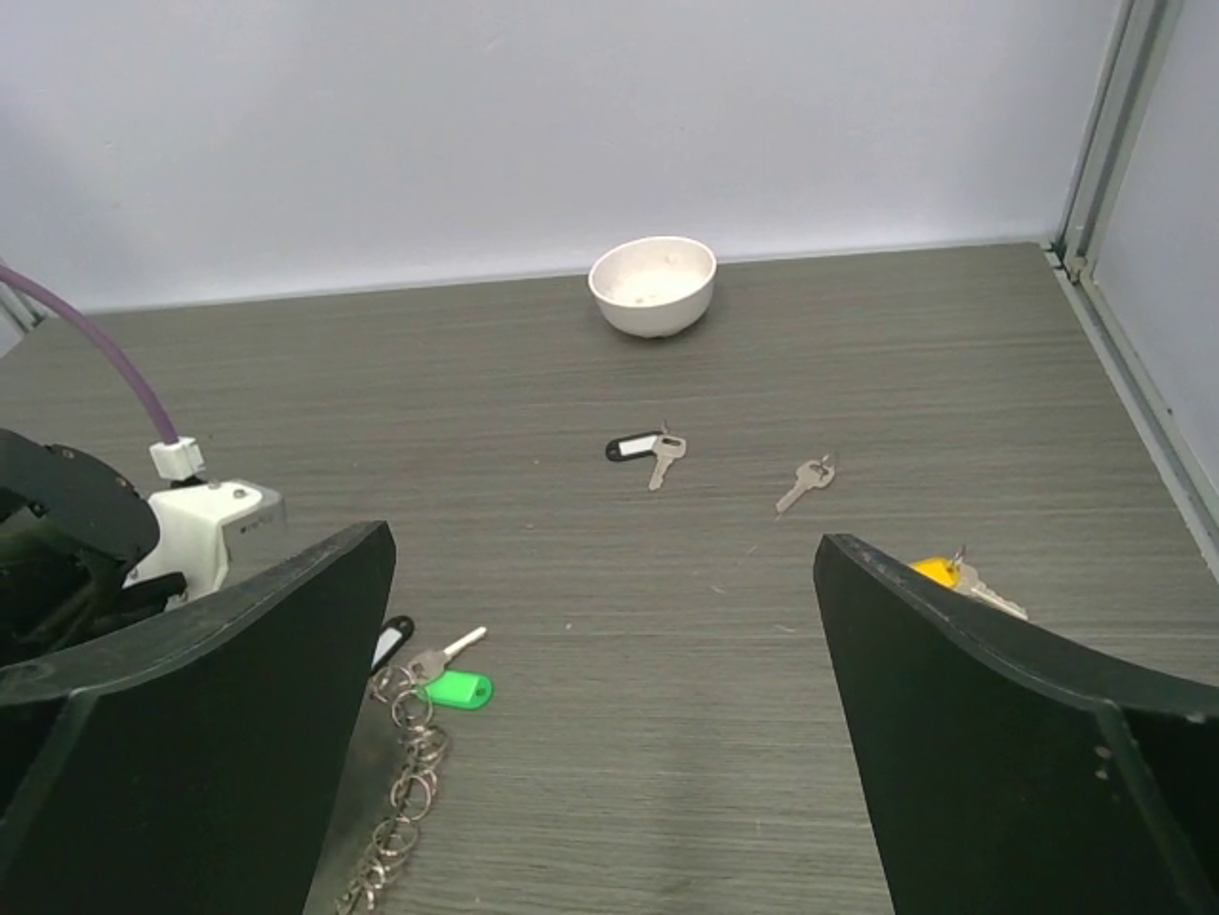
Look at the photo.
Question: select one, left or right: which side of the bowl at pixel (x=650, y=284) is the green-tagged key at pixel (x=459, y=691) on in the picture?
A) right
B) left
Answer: B

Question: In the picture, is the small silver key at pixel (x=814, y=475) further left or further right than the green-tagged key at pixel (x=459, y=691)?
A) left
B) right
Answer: B

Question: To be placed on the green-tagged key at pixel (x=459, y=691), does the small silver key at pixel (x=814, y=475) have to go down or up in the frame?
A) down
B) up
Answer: A

